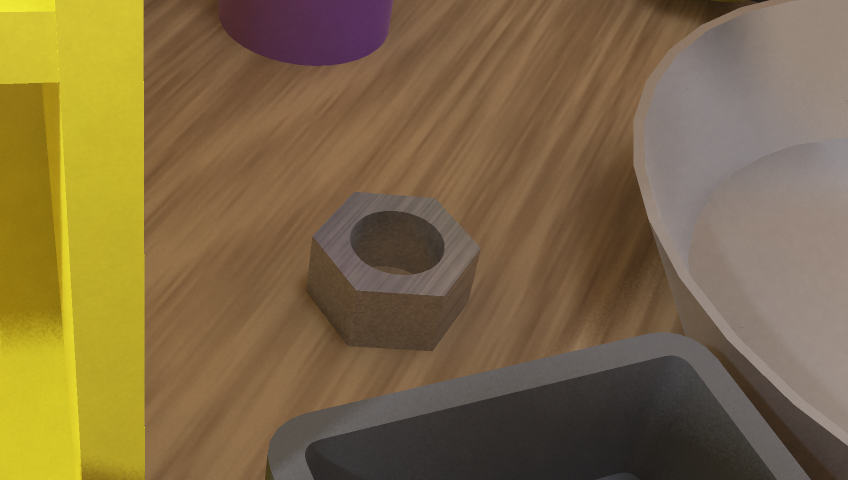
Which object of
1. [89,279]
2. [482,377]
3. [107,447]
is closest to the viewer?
[89,279]

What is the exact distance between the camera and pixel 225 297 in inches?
12.99

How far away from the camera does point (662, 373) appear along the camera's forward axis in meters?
0.278

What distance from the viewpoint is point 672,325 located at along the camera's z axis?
0.347 meters

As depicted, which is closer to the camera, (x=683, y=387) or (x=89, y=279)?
(x=89, y=279)

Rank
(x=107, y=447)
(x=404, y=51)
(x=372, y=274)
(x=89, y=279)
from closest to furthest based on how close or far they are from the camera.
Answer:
(x=89, y=279), (x=107, y=447), (x=372, y=274), (x=404, y=51)

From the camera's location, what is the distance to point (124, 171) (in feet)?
0.517

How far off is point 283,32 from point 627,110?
0.119m

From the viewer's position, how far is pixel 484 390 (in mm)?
258

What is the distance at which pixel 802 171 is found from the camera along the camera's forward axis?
0.405 m

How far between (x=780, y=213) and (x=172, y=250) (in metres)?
0.185

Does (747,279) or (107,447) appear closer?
(107,447)

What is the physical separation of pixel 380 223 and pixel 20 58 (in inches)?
7.76

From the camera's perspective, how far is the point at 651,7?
0.480 m

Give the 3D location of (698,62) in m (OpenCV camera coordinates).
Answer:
(0.083, -0.054, 0.379)

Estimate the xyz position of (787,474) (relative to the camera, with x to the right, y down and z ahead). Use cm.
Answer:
(7.4, 4.8, 25.3)

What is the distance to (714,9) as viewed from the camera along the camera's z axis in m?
0.486

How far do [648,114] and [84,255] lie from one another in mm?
212

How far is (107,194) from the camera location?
0.159 metres

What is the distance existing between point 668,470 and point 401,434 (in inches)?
2.84

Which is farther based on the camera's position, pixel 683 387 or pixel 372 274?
pixel 372 274

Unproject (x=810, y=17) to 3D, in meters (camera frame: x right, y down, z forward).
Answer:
(0.127, -0.073, 0.409)

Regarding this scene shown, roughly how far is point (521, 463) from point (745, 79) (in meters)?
0.175
